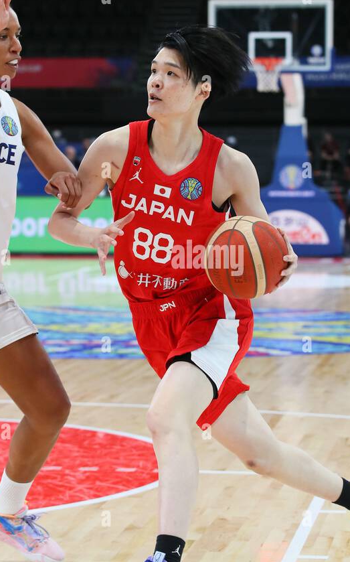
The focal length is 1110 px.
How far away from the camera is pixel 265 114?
2208 cm

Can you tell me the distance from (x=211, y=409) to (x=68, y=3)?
22939mm

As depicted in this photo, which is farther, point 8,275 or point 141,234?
point 8,275

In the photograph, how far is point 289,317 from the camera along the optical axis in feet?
39.3

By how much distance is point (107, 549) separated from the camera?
14.0 ft

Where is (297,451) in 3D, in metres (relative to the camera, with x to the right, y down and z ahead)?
(0.43, 0.60, 3.84)

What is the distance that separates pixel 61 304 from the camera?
1289 centimetres

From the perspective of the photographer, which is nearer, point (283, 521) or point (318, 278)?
point (283, 521)

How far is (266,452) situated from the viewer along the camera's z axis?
3.70m

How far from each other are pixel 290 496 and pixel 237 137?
1779 centimetres

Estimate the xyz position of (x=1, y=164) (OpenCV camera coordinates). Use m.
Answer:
(-0.61, -0.41, 3.87)

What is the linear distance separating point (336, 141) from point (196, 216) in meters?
18.9

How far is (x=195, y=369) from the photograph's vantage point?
11.6 feet

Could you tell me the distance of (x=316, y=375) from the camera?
8.44 meters

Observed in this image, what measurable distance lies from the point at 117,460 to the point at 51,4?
21004mm

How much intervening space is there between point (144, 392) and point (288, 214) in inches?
470

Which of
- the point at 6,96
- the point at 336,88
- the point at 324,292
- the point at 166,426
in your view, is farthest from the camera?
the point at 336,88

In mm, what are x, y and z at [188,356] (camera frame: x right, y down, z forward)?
(43, 242, 3565)

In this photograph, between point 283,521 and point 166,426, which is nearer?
point 166,426

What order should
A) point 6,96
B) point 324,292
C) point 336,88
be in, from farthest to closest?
point 336,88 > point 324,292 > point 6,96

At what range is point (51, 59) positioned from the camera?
2290cm

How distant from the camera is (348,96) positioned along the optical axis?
21640 millimetres

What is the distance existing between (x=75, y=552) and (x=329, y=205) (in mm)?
15626
